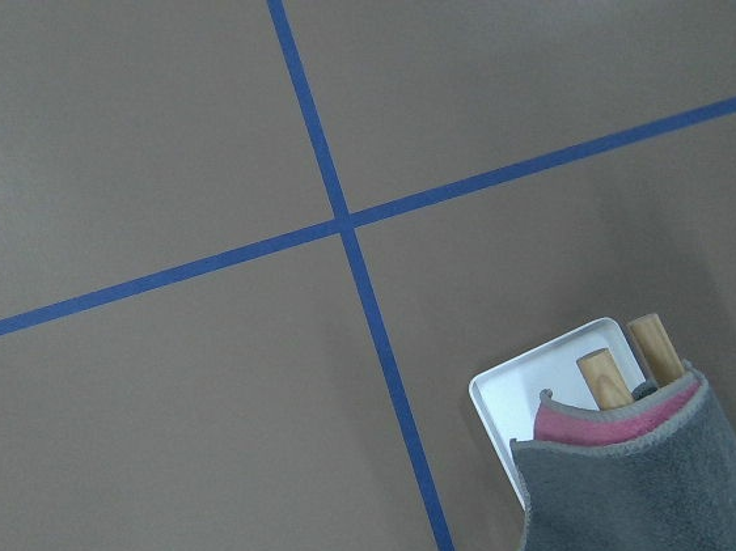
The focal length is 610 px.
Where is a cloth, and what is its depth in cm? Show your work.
Pixel: (561, 424)
Edges: (534, 423), (683, 403)
Apparent span = √((683 - 534)² + (423 - 403)²) = 150 px
Real span ≈ 7.3 cm
Depth = focal length × real span / apparent span = 610 × 7.3 / 150 = 29.7 cm
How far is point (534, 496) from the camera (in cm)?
32.9
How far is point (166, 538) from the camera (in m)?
0.39
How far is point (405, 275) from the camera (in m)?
0.40
